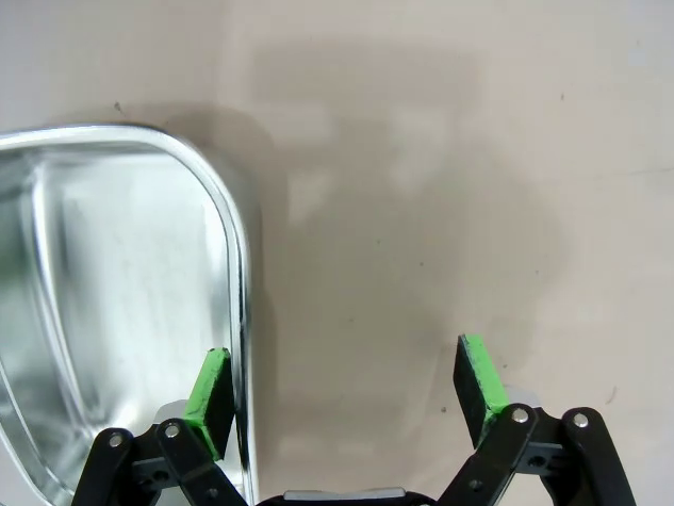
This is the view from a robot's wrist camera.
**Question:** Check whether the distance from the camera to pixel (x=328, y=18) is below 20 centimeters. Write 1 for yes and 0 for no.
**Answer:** 1

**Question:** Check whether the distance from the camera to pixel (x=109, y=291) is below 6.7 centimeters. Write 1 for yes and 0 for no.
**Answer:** 0

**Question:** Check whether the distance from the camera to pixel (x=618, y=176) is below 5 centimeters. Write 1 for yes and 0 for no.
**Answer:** 0

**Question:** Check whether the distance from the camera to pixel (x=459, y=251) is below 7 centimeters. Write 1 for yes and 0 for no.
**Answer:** 0

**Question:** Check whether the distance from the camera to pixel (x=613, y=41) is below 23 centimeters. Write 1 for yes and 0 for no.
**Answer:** 1

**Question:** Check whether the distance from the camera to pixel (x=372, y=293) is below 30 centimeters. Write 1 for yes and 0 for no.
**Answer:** 1

